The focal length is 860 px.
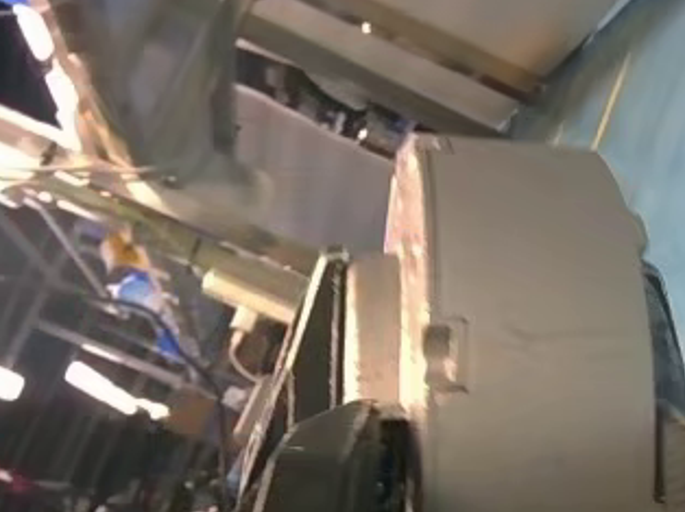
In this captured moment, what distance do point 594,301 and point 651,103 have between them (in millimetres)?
626

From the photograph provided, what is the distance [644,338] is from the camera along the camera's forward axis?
0.09 meters

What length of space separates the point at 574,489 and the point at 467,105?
0.99 meters

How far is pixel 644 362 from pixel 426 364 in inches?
0.90

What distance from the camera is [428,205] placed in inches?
3.95

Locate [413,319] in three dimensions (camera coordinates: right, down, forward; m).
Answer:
(0.008, 0.007, 0.095)

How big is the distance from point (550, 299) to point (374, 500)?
1.11 inches

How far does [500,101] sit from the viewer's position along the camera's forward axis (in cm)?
104.3

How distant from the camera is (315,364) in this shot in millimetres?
124

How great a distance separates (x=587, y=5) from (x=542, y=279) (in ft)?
2.83

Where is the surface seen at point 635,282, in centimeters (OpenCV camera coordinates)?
(3.2, 0.3, 9.2)

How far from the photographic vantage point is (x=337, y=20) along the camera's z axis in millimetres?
1003

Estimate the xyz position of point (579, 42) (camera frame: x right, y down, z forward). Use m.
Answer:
(0.255, -0.228, 0.934)

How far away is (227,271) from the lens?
859 millimetres

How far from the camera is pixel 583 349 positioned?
8.8 cm

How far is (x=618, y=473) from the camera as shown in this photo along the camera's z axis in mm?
85

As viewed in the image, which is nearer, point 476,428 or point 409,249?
point 476,428

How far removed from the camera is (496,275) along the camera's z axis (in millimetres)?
93

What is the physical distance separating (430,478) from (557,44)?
3.054ft
